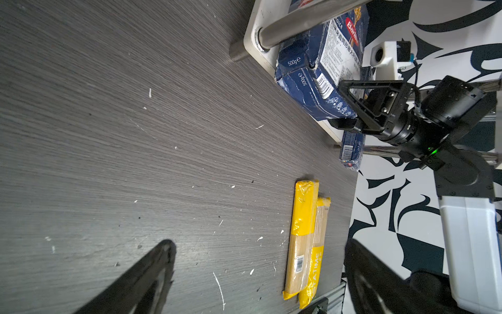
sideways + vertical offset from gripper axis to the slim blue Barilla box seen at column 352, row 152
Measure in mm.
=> It's 247 mm to the right and 118 mm down in the gripper's frame.
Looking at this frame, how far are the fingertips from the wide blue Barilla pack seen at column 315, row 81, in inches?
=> I estimate 7.4 in.
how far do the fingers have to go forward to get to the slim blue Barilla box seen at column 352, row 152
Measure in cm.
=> It's 33.8 cm.
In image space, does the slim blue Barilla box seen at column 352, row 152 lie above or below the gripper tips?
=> In the picture, the slim blue Barilla box seen at column 352, row 152 is above the gripper tips.
